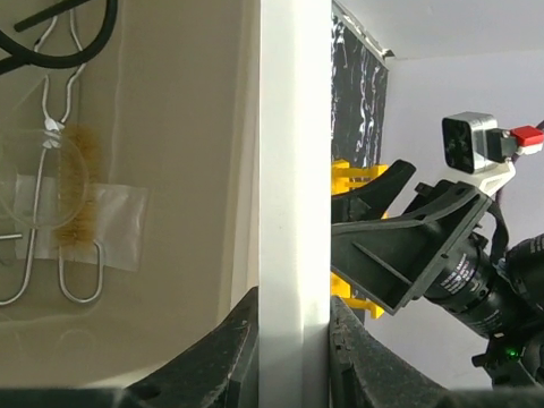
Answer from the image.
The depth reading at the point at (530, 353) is 0.357 m.
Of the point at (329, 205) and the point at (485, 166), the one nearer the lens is the point at (329, 205).
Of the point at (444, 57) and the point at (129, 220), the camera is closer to the point at (129, 220).
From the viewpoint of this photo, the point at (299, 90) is 0.108 m away.
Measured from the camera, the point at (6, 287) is 0.338 m away.
